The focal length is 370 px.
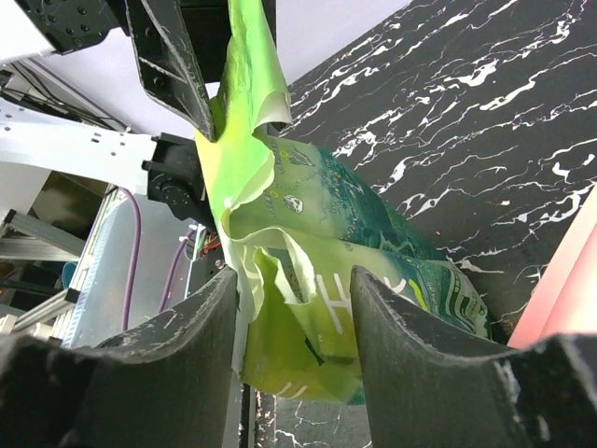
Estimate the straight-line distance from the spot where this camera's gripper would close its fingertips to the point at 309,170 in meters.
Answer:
0.10

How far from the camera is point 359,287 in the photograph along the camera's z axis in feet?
0.42

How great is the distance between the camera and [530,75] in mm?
364

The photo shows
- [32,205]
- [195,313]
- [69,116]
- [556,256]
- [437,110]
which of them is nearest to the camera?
[195,313]

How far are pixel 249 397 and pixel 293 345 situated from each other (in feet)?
0.95

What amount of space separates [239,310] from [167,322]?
0.167ft

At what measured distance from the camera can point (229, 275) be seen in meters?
0.13

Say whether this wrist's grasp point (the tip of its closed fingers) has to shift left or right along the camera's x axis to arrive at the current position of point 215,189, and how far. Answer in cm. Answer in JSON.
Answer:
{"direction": "left", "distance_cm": 4.4}

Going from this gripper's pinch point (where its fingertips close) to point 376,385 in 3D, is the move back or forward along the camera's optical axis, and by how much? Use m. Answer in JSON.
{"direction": "back", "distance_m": 0.047}

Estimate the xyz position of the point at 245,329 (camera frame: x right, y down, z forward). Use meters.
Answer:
(-0.021, 0.038, 0.136)

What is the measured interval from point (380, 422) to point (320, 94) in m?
0.56

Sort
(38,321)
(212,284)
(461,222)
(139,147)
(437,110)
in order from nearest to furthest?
(212,284) < (461,222) < (437,110) < (139,147) < (38,321)

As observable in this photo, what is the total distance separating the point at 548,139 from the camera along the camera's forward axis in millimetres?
320

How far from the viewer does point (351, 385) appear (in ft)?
0.50

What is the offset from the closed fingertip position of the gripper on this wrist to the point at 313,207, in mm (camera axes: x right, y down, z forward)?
(9, -31, 62)

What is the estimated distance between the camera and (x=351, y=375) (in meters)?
0.15

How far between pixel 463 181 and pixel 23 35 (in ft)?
1.33

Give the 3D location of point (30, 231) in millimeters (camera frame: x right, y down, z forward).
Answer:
(-1639, 24, 2178)

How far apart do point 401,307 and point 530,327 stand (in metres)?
0.13

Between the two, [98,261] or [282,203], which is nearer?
[282,203]

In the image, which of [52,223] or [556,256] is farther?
[52,223]

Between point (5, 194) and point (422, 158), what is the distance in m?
2.55

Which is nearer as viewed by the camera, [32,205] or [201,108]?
[201,108]

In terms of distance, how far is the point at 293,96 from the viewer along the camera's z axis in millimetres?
639

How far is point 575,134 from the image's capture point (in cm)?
30.8

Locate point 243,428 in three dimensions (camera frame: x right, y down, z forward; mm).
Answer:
(-59, 204, 369)

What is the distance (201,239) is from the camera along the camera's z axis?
0.58 metres
